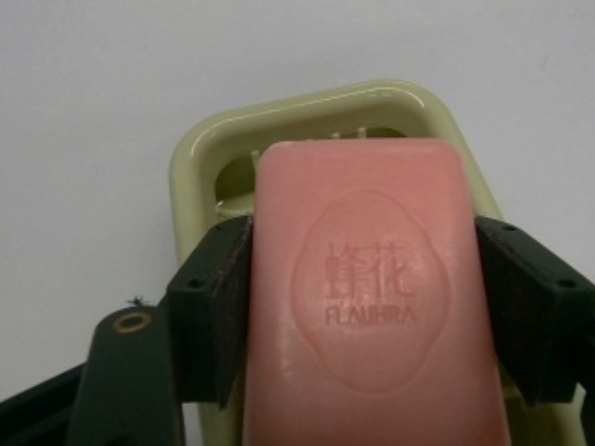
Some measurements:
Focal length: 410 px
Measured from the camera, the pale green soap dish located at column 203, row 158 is 0.119 meters away.
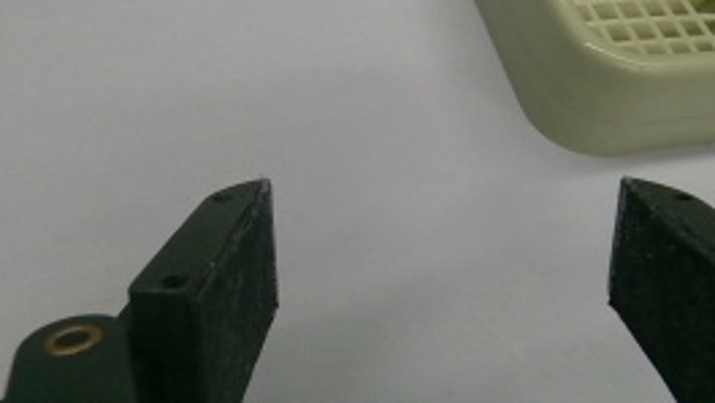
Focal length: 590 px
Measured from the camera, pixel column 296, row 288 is 0.143 meters away.
